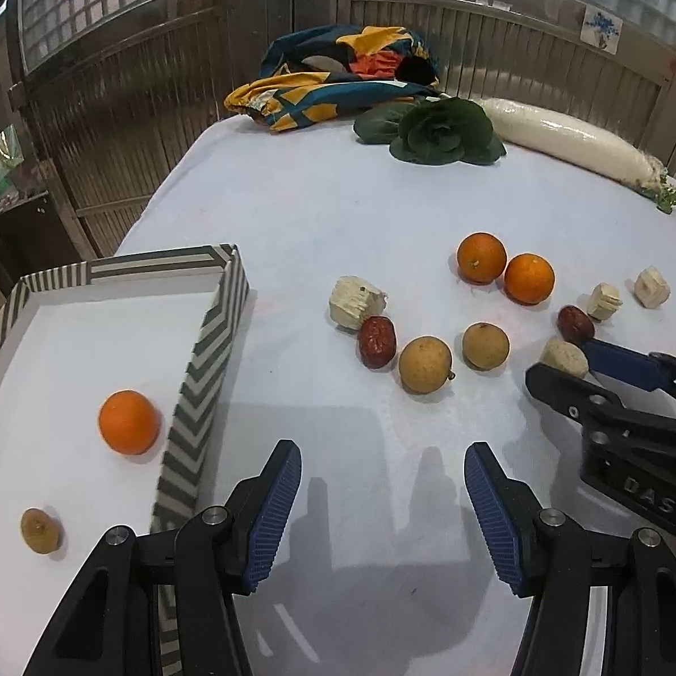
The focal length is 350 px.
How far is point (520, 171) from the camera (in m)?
0.334
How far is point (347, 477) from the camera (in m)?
0.150
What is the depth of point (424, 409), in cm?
17.1
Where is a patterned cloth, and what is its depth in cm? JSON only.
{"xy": [295, 94], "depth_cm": 33.5}
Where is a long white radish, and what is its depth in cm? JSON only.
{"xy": [573, 140], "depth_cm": 34.3}
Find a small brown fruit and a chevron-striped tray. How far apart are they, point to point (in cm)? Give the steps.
Small brown fruit: at (485, 342), depth ≈ 17.3 cm
Chevron-striped tray: at (80, 332), depth ≈ 18.2 cm
Offset across the image ≈ 26.9 cm
Depth offset = 18.2 − 17.3 = 0.9 cm
Straight-line distance = √(offset across the image² + depth offset²) = √(26.9² + 0.9²) = 26.9 cm
